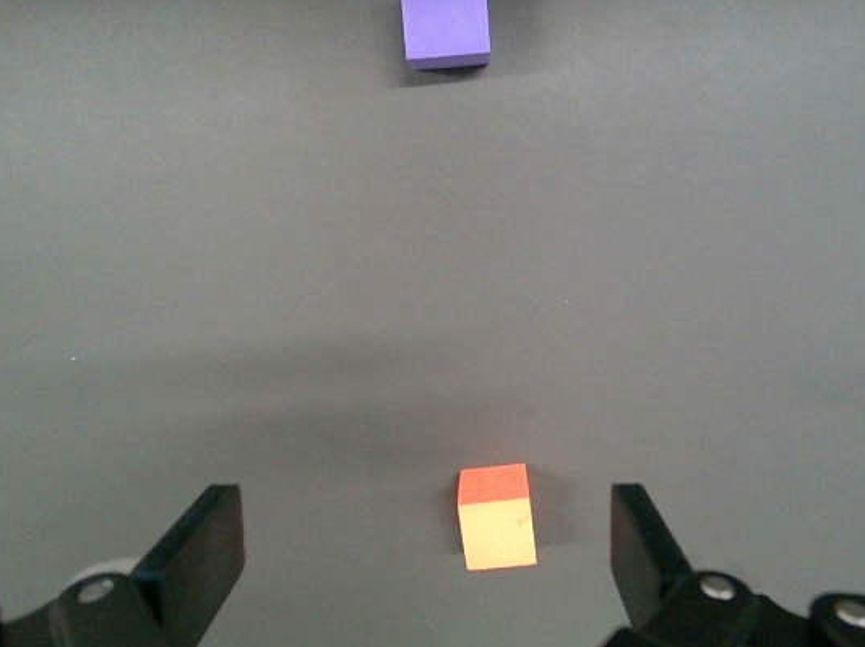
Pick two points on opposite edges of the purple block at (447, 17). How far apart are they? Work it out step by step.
Real size ≈ 6.2 cm
Opposite edges: (402, 21), (488, 14)
Apparent size = √((488 − 402)² + (21 − 14)²) = 86 px
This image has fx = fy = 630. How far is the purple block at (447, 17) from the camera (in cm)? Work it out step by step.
Depth = focal length × real size / apparent size = 630 × 6.2 / 86 = 45.4 cm
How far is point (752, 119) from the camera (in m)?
0.51
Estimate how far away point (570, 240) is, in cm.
53.7
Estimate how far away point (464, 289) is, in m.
0.55
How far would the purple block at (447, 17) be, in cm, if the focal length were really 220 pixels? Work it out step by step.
Depth = focal length × real size / apparent size = 220 × 6.2 / 86 = 15.9 cm
